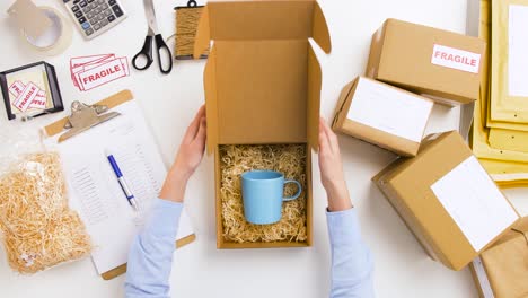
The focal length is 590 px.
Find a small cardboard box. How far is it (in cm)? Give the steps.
Position in the image: (447, 200)
Opposite edges: (410, 158), (487, 246)
Size in pixels = sqrt((487 - 410)**2 + (246 - 158)**2) = 117 px
Actual size ~ 22.1 cm
Distance = focal length * actual size / size in pixels = 590 * 22.1 / 117 = 111.4 cm
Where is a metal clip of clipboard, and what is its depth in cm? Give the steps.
Position in the image: (85, 119)
Opposite edges: (59, 137), (108, 108)
Size in pixels = sqrt((108 - 59)**2 + (137 - 108)**2) = 57 px
Actual size ~ 11.7 cm
Distance = focal length * actual size / size in pixels = 590 * 11.7 / 57 = 121.1 cm
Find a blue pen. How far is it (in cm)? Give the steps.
Position in the image: (122, 181)
Opposite edges: (107, 151), (137, 210)
Size in pixels = sqrt((137 - 107)**2 + (210 - 151)**2) = 66 px
Actual size ~ 13.4 cm
Distance = focal length * actual size / size in pixels = 590 * 13.4 / 66 = 119.8 cm
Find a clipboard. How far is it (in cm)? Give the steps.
Position in the image: (112, 104)
Opposite edges: (96, 104), (125, 271)
Size in pixels = sqrt((125 - 96)**2 + (271 - 104)**2) = 169 px
Actual size ~ 34.8 cm
Distance = focal length * actual size / size in pixels = 590 * 34.8 / 169 = 121.5 cm
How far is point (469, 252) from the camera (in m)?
1.105
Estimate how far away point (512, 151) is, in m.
1.199
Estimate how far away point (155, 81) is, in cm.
120.7
